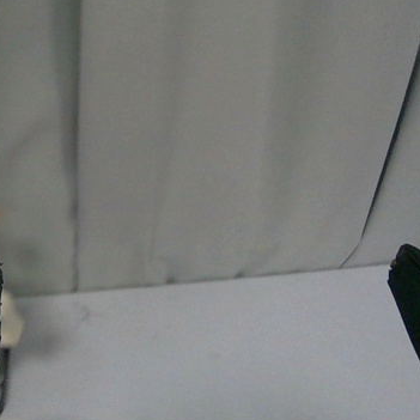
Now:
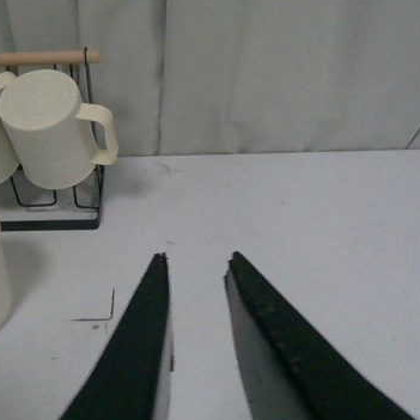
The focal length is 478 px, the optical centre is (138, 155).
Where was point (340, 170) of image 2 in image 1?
[275, 303]
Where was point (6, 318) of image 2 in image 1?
out of view
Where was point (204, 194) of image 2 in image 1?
[128, 348]
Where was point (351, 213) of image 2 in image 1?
[291, 365]
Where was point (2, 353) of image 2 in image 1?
out of view
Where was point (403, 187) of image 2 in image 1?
[342, 322]
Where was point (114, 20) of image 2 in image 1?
[17, 162]
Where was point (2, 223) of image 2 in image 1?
out of view
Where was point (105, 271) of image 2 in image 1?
out of view
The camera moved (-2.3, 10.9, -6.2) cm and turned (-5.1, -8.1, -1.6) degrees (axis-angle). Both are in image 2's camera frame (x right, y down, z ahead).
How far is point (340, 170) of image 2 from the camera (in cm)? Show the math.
Same point in image 1: (275, 303)
Lens distortion: small
With the camera's turn undone = (275, 303) rotated by (5.1, 8.1, 1.6) degrees = (344, 269)
Parallax in y = 269 - 170 = 99 px
Pixels from centre = 269 - 155 = 114 px
Depth = (focal length * move down - pixels from centre * move ahead) / parallax = (478 * 10.9 - 114 * (-6.2)) / 99 = (5210.2 - (-706.8)) / 99 = 5917 / 99 = 59.8 cm
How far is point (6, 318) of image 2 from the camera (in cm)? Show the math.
Same point in image 1: out of view, so can't triangulate
Depth ≈ 41.1 cm
